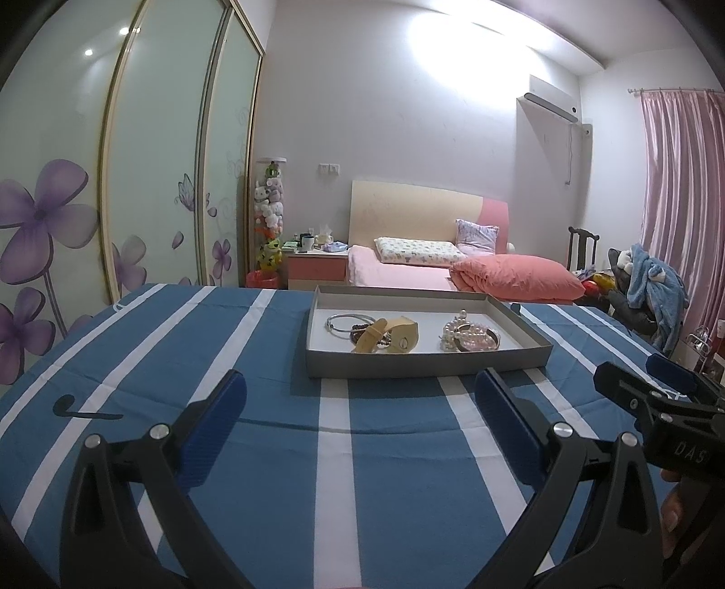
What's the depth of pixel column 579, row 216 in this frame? 2.387 metres
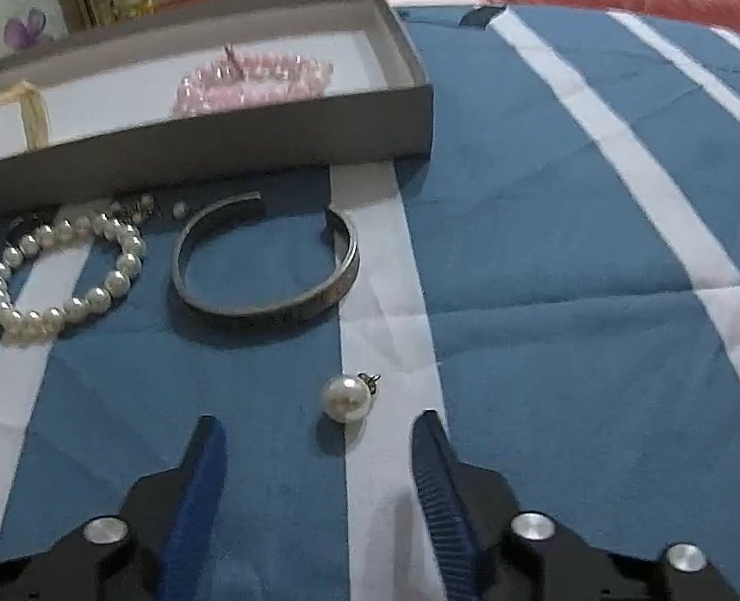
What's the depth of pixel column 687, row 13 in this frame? 0.913 metres
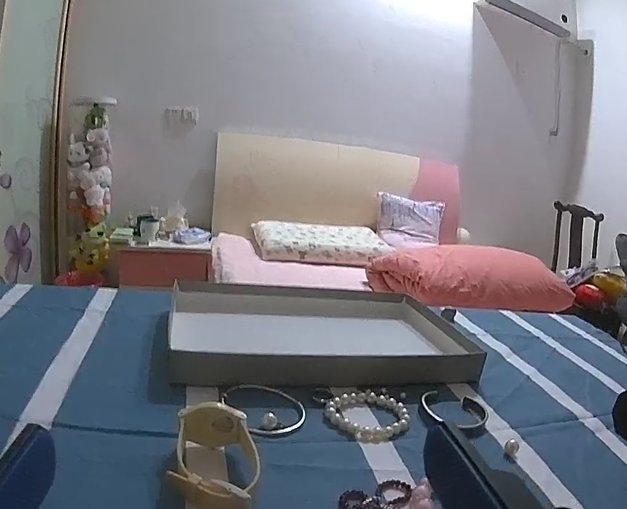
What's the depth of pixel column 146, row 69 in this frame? 2.152 metres
